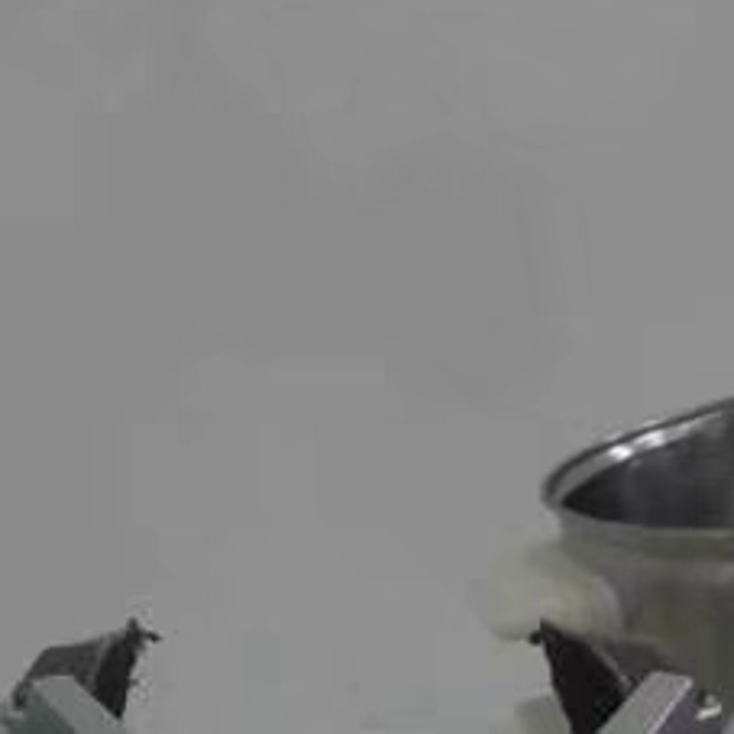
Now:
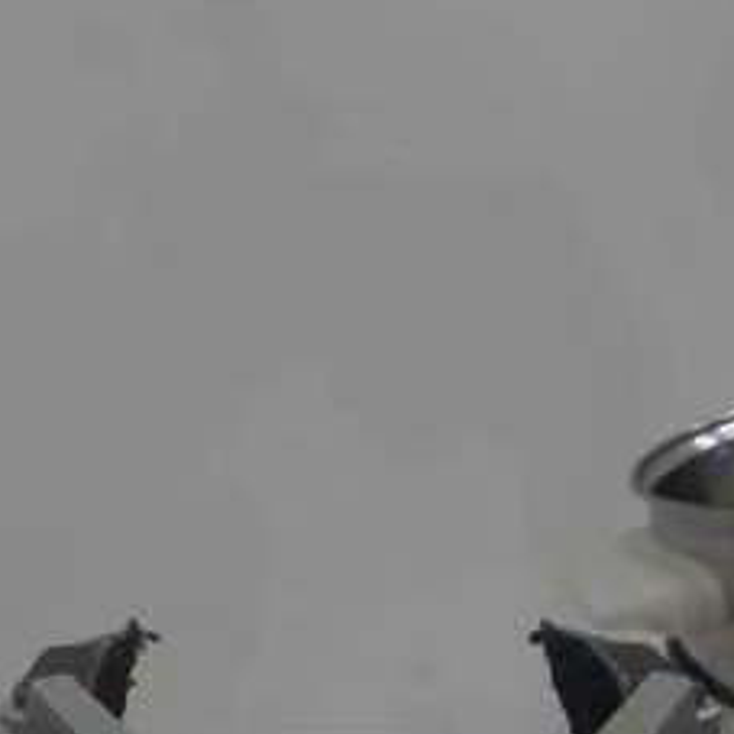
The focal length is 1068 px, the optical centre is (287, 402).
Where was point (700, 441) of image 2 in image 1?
[615, 452]
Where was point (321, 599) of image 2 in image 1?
[252, 602]
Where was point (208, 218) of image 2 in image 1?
[148, 213]
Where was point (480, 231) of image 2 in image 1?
[422, 236]
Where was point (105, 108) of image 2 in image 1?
[46, 98]
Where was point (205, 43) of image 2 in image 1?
[150, 36]
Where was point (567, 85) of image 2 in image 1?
[514, 94]
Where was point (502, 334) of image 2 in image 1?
[442, 341]
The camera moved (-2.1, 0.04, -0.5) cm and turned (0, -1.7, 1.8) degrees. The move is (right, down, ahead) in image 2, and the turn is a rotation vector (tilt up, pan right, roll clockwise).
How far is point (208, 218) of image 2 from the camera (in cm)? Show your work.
Same point in image 1: (148, 213)
Lens distortion: small
Without the rotation = (148, 213) rotated by (0, 1.7, -1.8) degrees = (174, 218)
Parallax in x = 174 − 208 = -34 px
Pixels from centre = 174 − 287 = -113 px
Depth = (focal length × move right − pixels from centre × move ahead) ÷ parallax = (1068 × (-2.1) − (-113) × (-0.5)) ÷ (-34) = (-2242.8 − 56.5) ÷ (-34) = -2299.3 ÷ (-34) = 67.6 cm
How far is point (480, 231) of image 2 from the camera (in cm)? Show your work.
Same point in image 1: (422, 236)
Lens distortion: small
Without the rotation = (422, 236) rotated by (0, 1.7, -1.8) degrees = (449, 231)
Parallax in x = 449 − 480 = -31 px
Pixels from centre = 449 − 287 = 162 px
Depth = (focal length × move right − pixels from centre × move ahead) ÷ parallax = (1068 × (-2.1) − 162 × (-0.5)) ÷ (-31) = (-2242.8 − (-81)) ÷ (-31) = -2161.8 ÷ (-31) = 69.7 cm
